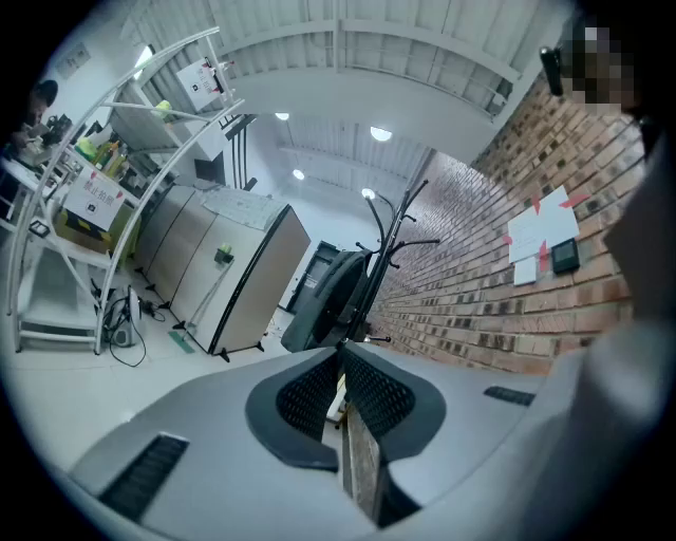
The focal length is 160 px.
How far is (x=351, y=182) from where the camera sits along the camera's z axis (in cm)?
559.3

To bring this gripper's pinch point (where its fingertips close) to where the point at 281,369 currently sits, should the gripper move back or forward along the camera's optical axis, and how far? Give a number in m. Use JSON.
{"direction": "back", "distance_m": 0.040}

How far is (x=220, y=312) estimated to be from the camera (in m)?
1.316

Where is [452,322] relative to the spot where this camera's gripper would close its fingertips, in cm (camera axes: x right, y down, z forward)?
(54.8, 21.8, 55.5)

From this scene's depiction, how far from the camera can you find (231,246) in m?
1.509

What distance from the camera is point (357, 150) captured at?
14.024 ft

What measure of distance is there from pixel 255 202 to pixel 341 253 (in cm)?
159.7

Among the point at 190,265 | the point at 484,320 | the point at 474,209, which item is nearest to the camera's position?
the point at 484,320

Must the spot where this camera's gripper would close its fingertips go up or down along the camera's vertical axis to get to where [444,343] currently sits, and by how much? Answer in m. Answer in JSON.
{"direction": "down", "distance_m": 0.319}

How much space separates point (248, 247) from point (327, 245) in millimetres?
4527

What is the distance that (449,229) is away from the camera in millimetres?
1091

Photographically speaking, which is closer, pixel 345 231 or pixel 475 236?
pixel 475 236

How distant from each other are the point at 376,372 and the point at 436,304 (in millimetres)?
1016

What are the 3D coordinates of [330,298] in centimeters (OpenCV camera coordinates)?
(-3.0, 10.0, 50.9)

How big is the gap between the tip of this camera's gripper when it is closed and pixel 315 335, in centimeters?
42.2

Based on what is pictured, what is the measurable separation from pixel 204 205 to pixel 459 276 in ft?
9.297

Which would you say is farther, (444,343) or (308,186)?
(308,186)

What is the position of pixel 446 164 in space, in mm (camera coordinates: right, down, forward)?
(1396, -1355, 1637)

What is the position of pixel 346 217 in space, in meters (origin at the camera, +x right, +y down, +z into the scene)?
(0.292, -1.962, 5.999)

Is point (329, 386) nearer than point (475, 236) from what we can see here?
Yes

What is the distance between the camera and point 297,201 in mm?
6075

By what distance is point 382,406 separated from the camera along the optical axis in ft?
0.208

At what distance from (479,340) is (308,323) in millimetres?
629

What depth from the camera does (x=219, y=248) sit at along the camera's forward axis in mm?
1411

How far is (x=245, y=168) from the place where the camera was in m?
3.459

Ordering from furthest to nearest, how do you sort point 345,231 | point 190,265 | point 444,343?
point 345,231
point 190,265
point 444,343

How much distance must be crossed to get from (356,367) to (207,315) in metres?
1.869
